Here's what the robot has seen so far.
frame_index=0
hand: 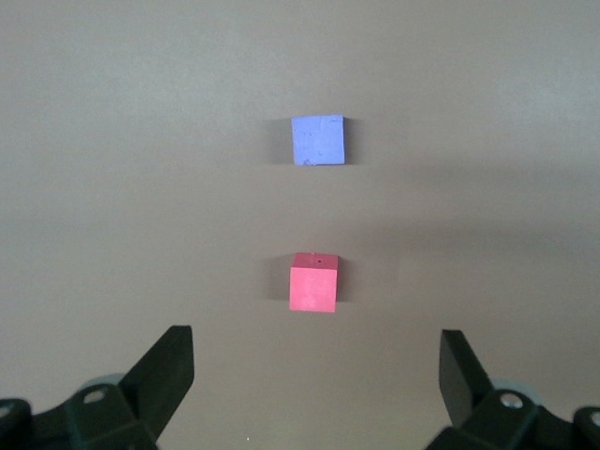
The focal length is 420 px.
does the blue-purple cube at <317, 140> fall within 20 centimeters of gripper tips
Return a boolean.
False
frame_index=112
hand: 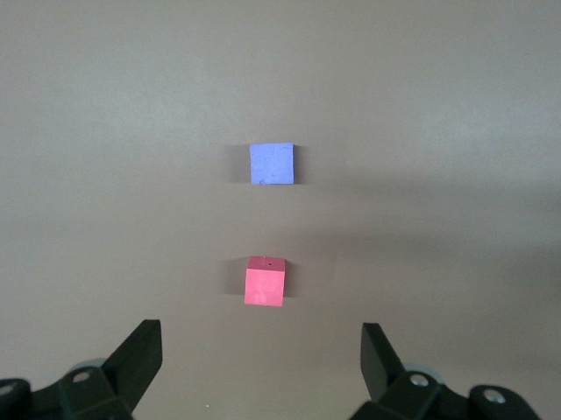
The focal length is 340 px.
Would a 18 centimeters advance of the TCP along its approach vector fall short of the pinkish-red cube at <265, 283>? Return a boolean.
True
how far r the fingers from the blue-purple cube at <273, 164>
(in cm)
35.2
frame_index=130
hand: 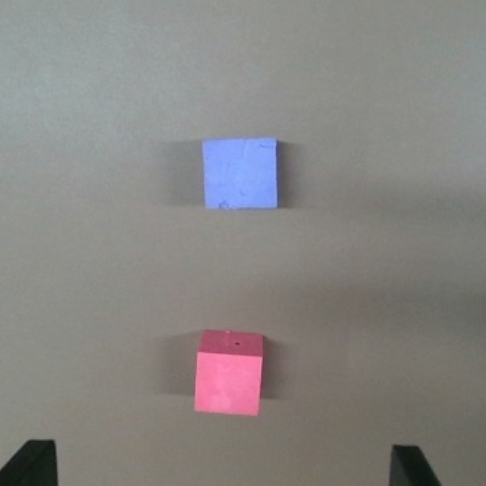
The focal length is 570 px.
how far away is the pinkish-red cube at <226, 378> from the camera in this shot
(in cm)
52.0
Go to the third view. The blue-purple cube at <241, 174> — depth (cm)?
47.8
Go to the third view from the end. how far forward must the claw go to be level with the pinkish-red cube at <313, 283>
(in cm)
37.1
